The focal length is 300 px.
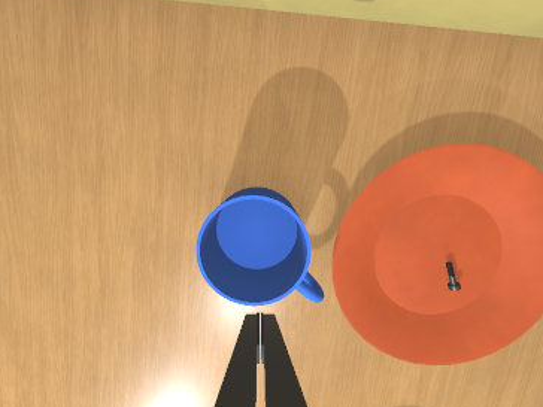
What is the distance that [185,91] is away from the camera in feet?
0.97

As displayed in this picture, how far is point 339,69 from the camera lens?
0.30 meters

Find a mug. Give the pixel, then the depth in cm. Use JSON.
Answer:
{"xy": [255, 249], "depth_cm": 31.4}

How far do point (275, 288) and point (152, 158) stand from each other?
0.18 metres

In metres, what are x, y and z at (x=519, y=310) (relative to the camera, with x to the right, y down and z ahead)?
(0.253, 0.111, 0.314)

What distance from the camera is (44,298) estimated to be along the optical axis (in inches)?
12.62

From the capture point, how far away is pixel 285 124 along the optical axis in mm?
302

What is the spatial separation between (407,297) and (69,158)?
1.259ft

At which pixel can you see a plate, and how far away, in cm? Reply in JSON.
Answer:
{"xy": [463, 228], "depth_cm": 31.5}

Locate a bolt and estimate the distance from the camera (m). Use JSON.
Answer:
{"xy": [452, 278], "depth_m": 0.313}

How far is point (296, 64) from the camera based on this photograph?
0.30 metres

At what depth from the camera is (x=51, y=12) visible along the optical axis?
0.28 m

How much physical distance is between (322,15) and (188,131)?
0.538 feet

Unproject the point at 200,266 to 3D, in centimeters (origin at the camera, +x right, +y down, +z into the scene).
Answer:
(-5.7, 5.0, 23.3)

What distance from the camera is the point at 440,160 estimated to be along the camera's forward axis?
29.2 centimetres

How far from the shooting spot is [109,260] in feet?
1.04
